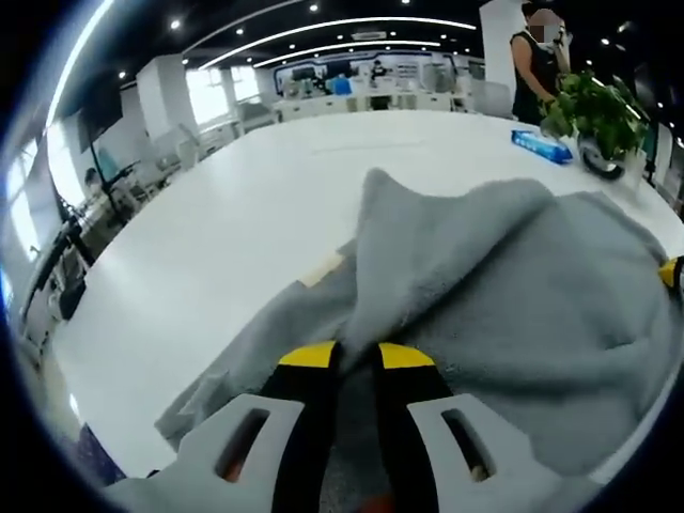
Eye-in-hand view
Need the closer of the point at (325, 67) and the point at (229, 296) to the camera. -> The point at (229, 296)
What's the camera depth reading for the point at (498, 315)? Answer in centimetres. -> 11.9 centimetres
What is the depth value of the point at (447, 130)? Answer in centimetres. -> 51.4 centimetres
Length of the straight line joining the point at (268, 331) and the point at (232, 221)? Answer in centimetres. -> 18.7 centimetres
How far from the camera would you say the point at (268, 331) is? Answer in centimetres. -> 11.8 centimetres
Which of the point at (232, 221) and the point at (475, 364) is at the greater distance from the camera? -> The point at (232, 221)
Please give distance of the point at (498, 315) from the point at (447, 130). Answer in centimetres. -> 55.8 centimetres
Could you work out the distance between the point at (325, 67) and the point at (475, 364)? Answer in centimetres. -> 610.5 centimetres
